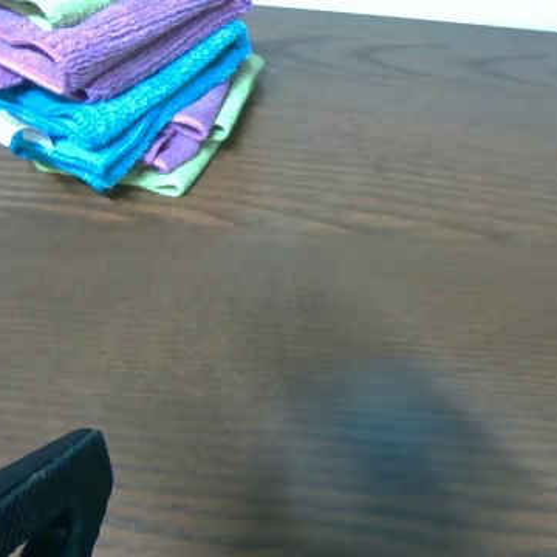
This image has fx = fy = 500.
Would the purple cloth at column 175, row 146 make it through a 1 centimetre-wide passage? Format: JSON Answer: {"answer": false}
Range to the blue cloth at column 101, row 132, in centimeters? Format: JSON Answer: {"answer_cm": 27.0}
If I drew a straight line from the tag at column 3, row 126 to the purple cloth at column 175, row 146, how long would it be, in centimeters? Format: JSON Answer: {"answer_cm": 9.2}
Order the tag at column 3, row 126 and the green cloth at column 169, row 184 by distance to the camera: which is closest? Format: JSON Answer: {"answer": "tag"}
